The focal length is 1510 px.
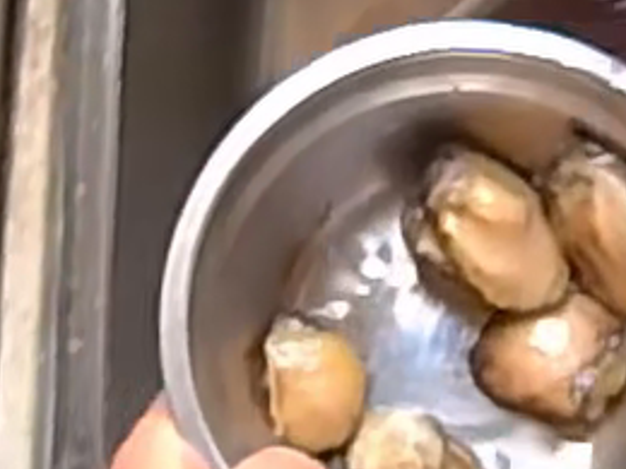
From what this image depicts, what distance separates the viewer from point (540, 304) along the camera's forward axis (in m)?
0.481

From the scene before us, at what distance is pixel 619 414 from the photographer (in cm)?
48.2

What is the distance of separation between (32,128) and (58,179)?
0.074ft

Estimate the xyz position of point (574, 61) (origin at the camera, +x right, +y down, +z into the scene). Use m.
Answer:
(0.079, -0.052, 0.454)

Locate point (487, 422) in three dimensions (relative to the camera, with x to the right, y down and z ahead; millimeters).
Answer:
(57, 61, 491)

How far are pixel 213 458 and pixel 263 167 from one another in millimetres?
90

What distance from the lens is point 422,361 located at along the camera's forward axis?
0.492 meters

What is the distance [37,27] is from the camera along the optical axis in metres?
0.594

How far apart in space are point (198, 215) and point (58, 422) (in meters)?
0.171

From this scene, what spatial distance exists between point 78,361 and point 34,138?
9.0 cm

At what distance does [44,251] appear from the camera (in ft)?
1.946

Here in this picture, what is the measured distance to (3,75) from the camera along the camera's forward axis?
0.578 metres

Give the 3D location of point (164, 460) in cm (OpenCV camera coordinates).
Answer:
(-4.2, 6.4, 43.1)

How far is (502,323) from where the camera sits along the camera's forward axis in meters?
0.488

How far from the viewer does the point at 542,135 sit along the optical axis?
48.8 cm

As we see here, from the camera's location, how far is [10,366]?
579mm
